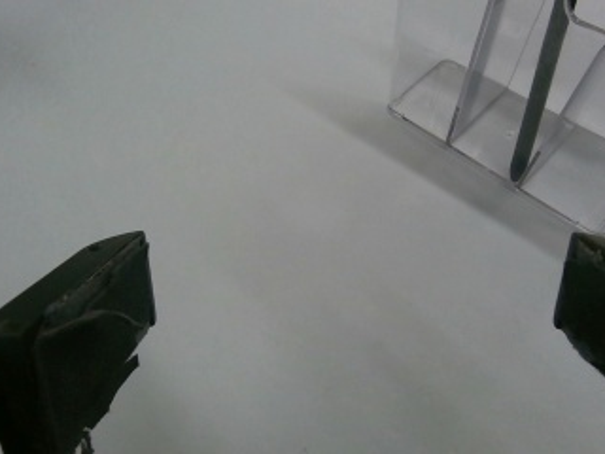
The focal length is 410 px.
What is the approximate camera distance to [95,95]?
10.32 inches

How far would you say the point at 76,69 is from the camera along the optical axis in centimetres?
27.6

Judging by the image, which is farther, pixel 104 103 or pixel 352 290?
pixel 104 103

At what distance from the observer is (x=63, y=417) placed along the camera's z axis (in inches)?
2.45

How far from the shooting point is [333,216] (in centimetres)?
20.2

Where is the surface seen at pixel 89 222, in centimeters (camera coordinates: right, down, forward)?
(-11.0, -0.2, 21.4)

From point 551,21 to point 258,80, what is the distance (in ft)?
0.544

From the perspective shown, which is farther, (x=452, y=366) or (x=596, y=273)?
(x=452, y=366)

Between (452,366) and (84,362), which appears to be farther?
(452,366)

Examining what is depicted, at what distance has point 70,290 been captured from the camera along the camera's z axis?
0.216 ft

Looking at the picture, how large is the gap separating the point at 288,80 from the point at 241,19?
0.073 m

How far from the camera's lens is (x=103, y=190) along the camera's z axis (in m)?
0.224

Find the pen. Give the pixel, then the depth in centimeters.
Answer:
(539, 89), 15.3 centimeters

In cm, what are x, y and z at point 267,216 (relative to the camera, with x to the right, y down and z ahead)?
(-1.7, -0.5, 20.5)

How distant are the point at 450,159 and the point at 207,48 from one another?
176 millimetres

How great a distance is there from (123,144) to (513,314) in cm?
22.1

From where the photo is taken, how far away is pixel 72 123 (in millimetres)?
251

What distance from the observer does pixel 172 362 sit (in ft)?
0.573
